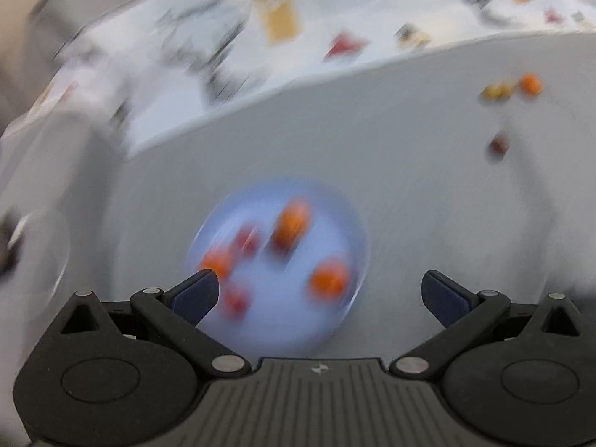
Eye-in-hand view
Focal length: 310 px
The depth of the light blue plate is 30.1 cm.
A grasp on the orange located at (330,279) requires a jaw opening of about 3.7 cm.
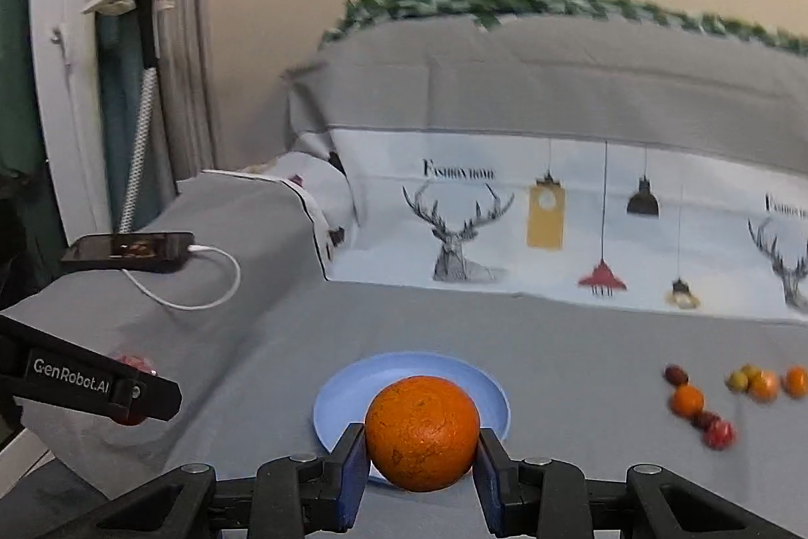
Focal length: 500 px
The depth of the blue plate is 53.3 cm.
A grasp on the large orange located at (420,426) requires a jaw opening of about 3.0 cm.
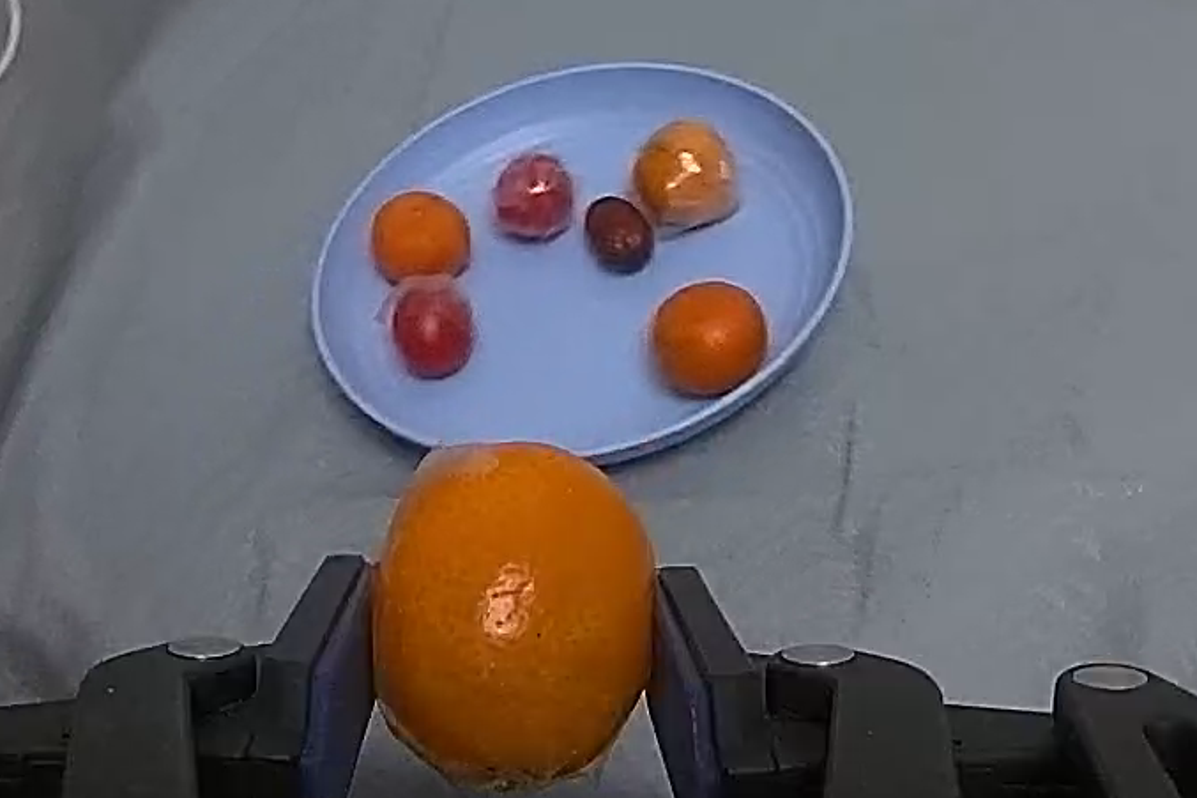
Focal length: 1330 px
The depth of the light blue plate is 47.3 cm.
